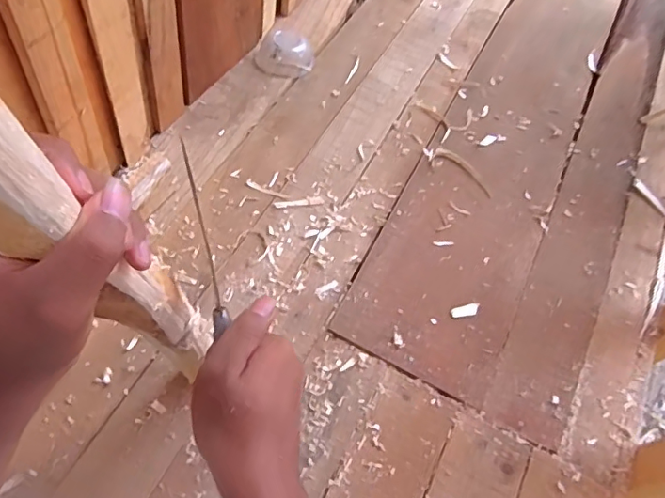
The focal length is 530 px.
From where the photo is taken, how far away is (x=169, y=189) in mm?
688

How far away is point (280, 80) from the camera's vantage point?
0.854m

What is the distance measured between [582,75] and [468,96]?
0.729ft

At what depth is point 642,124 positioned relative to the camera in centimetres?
92.1

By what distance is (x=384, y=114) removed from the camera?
852 millimetres

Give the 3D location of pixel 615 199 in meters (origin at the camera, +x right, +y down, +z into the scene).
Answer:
(0.395, -0.070, 0.809)

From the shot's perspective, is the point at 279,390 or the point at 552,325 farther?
the point at 552,325

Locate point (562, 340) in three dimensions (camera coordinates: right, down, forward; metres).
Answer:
(0.271, 0.110, 0.679)

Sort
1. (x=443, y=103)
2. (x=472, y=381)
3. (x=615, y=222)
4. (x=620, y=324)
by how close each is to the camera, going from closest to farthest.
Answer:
1. (x=472, y=381)
2. (x=620, y=324)
3. (x=615, y=222)
4. (x=443, y=103)

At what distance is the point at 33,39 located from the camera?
0.455 metres

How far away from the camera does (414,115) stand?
858mm

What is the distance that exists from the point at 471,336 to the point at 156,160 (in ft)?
1.477

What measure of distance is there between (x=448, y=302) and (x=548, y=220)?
0.685ft

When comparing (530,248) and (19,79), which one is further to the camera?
(530,248)

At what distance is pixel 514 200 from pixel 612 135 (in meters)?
0.235

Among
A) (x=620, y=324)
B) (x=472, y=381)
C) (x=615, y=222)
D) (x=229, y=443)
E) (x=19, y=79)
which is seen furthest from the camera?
(x=615, y=222)

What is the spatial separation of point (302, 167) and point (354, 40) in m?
0.316

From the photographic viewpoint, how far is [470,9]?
1044mm

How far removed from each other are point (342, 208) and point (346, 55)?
1.073 feet

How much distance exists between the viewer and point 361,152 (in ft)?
2.612

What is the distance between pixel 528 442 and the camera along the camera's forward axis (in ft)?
1.994

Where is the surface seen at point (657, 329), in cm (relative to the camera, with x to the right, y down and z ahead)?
(39.2, 9.8, 70.7)

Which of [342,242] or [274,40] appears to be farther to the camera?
[274,40]
